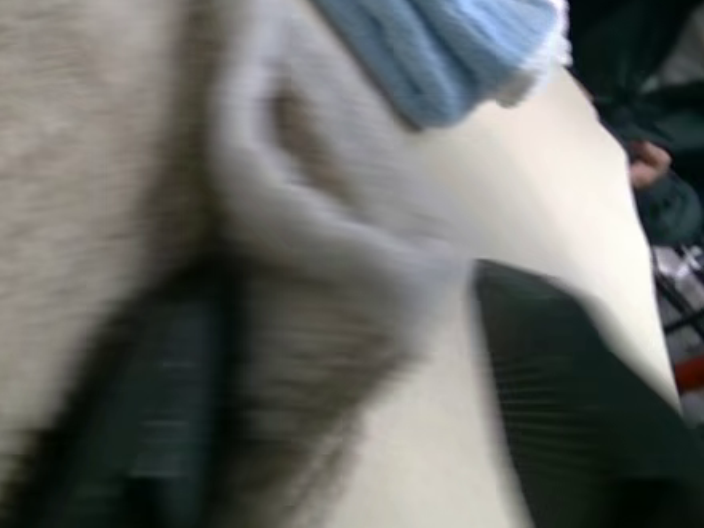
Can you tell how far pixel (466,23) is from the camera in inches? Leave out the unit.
9.9
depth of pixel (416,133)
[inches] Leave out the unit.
10.9
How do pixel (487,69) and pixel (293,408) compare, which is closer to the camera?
pixel (293,408)
